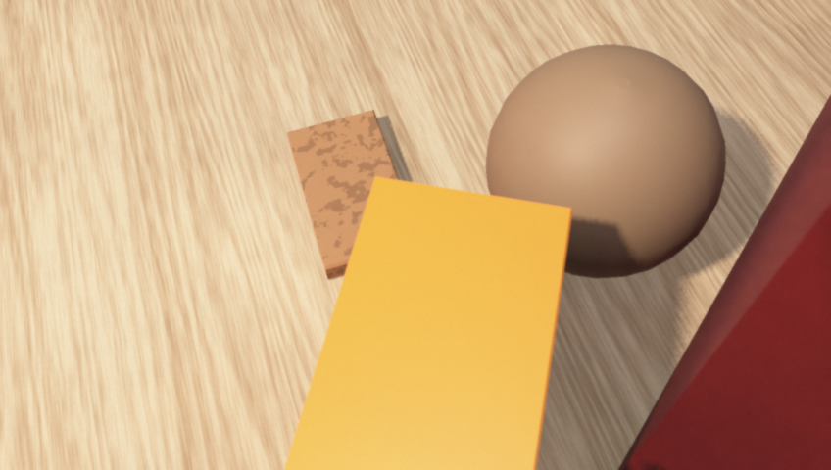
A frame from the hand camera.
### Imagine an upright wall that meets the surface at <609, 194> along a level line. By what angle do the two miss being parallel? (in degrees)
40

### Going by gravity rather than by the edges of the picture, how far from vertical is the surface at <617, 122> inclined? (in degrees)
67

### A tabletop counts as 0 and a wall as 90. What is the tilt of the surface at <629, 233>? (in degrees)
69

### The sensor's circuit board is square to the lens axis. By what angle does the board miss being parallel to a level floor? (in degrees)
31

